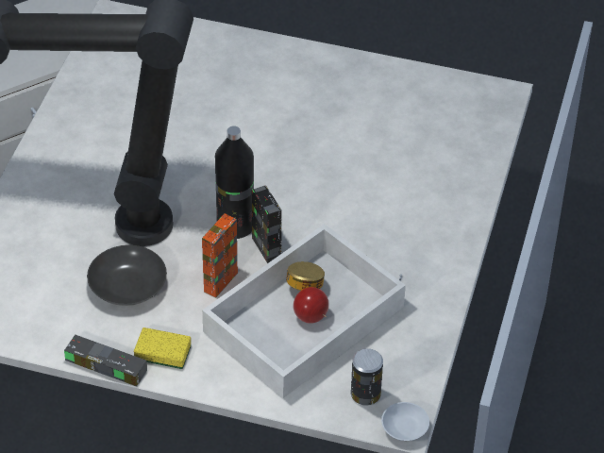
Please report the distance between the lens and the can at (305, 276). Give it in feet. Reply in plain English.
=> The can at (305, 276) lies at roughly 13.8 ft from the camera.
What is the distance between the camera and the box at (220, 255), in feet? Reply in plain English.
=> The box at (220, 255) lies at roughly 13.7 ft from the camera.
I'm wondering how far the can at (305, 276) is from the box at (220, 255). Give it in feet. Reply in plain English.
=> The box at (220, 255) and the can at (305, 276) are 0.7 ft apart.
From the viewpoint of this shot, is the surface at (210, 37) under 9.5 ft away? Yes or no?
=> no
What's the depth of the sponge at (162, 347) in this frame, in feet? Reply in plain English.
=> The z-distance from the camera to the sponge at (162, 347) is 13.5 ft.
